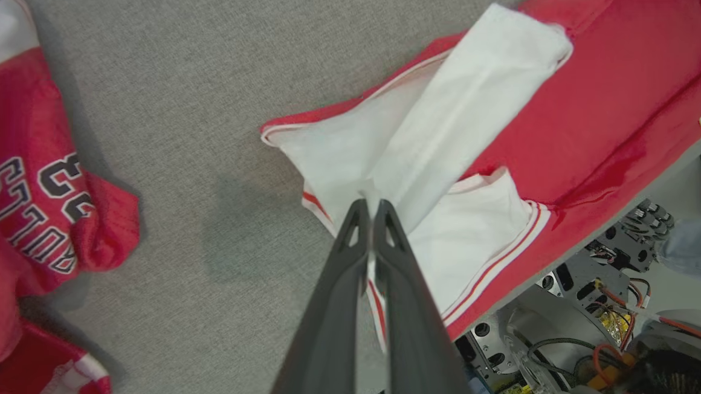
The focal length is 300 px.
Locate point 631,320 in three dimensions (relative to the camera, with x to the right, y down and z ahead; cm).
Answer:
(53.9, 23.9, 53.2)

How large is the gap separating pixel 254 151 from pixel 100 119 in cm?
8.6

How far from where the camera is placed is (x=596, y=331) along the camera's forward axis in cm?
39.7

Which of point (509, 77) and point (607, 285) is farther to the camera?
point (607, 285)

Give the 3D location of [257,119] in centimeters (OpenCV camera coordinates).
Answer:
(-5.6, -4.7, 18.1)

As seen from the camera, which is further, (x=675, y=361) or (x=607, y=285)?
(x=607, y=285)

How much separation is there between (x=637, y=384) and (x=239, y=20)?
0.522m

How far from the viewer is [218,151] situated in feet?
0.595

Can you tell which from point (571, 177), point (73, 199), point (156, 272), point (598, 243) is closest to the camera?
point (73, 199)

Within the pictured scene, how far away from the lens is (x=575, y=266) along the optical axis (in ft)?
1.842

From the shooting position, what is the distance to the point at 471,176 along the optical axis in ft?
0.690

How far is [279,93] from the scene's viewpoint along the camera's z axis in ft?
0.591

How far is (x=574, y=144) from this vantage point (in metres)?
0.222

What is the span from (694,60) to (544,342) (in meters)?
0.346

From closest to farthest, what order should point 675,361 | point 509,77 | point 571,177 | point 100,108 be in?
point 509,77 → point 100,108 → point 571,177 → point 675,361

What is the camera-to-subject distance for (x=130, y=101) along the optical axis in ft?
0.557

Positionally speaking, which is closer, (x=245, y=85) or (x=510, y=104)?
(x=510, y=104)

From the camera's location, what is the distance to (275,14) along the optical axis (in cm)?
17.3

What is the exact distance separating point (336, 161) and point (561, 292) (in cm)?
63.4

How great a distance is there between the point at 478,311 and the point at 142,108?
277 mm

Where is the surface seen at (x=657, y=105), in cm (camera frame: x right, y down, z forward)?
(25.7, -7.7, 22.7)

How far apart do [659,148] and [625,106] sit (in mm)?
43

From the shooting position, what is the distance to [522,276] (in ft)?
0.791
